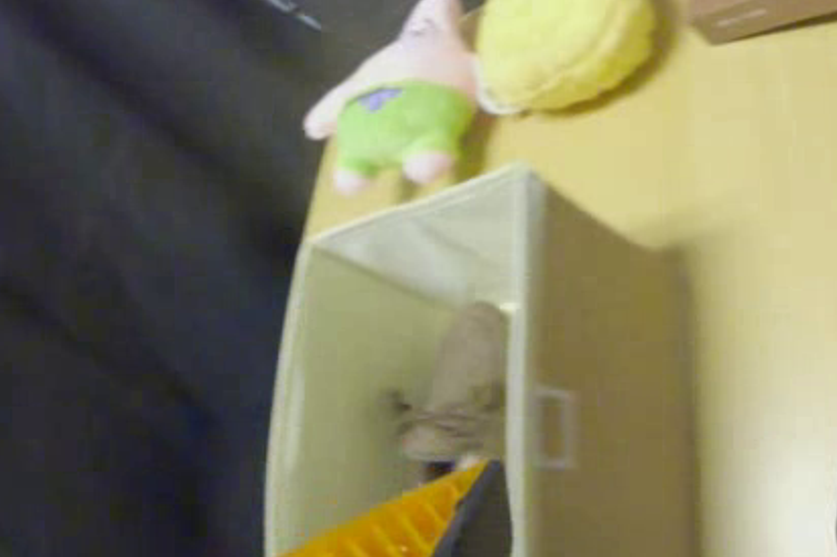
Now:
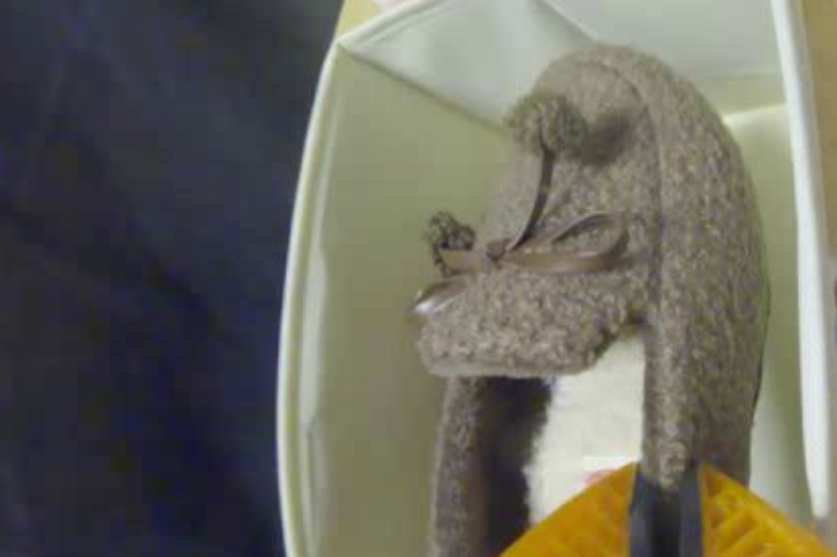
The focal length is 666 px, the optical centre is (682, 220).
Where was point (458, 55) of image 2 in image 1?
[388, 253]
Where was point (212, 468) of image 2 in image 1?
[211, 549]
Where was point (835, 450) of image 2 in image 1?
[519, 488]
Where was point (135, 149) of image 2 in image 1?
[152, 283]
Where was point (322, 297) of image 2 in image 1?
[297, 408]
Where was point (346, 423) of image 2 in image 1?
[310, 487]
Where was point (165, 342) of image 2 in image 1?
[175, 442]
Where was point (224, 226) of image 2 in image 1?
[226, 352]
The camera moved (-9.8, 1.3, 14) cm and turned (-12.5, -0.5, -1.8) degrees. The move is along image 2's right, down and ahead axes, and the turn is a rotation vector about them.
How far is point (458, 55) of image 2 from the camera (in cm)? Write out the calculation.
Match in image 1: (388, 253)
Lens distortion: too large to triangulate
Estimated depth: about 27.1 cm
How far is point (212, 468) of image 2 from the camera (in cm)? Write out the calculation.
Match in image 1: (211, 549)
Lens distortion: too large to triangulate
Estimated depth: about 56.2 cm
